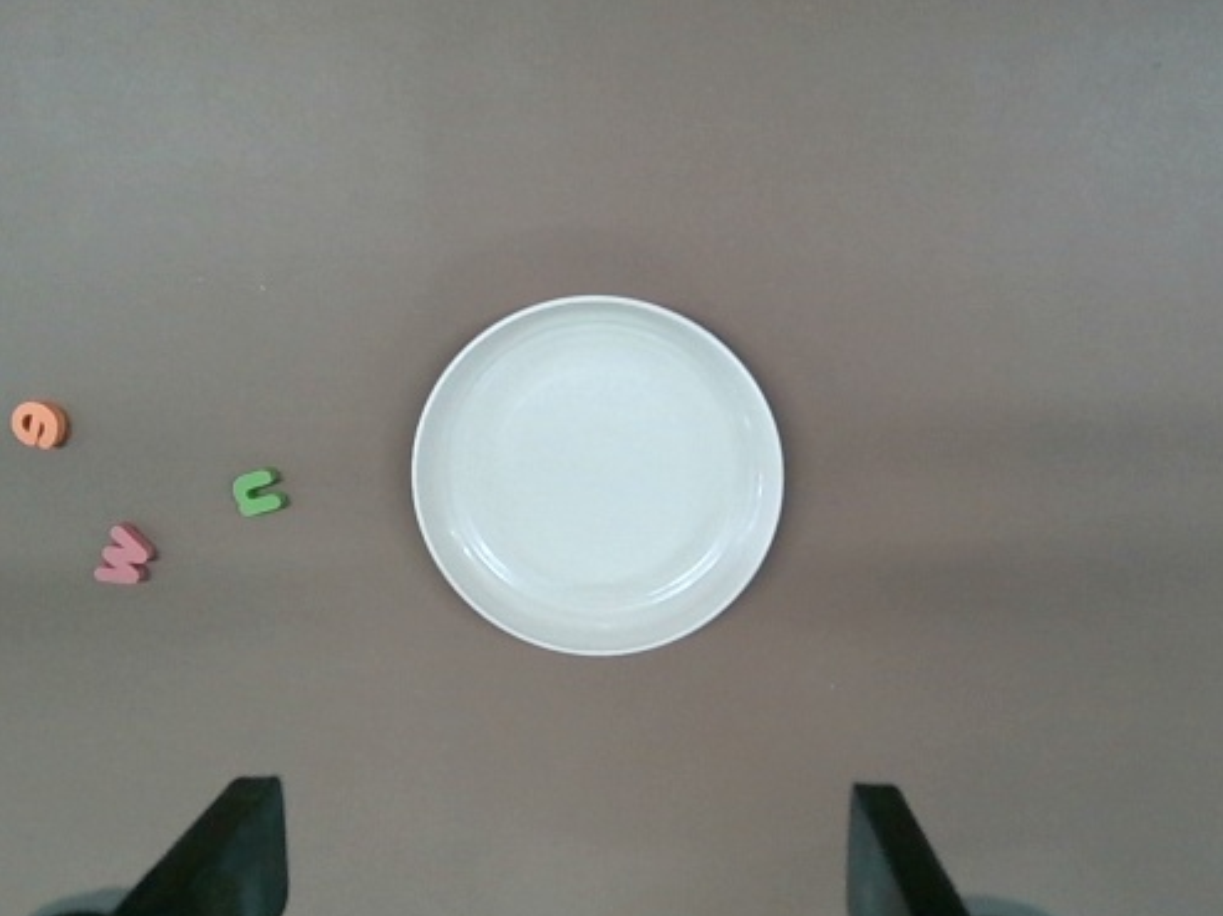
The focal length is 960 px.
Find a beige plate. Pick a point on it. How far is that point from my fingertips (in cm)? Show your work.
Where the fingertips would meet: at (575, 805), depth ≈ 16.4 cm
Beige plate: at (596, 475), depth ≈ 53.1 cm
Forward = object depth - fingertip depth = 53.1 - 16.4 = 36.7 cm
Right of the fingertips ≈ -1.2 cm
Down from the fingertips ≈ -4.9 cm
Straight-line distance = sqrt(forward^2 + right^2 + down^2) = sqrt(36.7^2 + (-1.2)^2 + (-4.9)^2) = 37.0 cm
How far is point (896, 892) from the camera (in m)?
0.118
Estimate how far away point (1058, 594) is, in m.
0.547
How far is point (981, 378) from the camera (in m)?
0.521
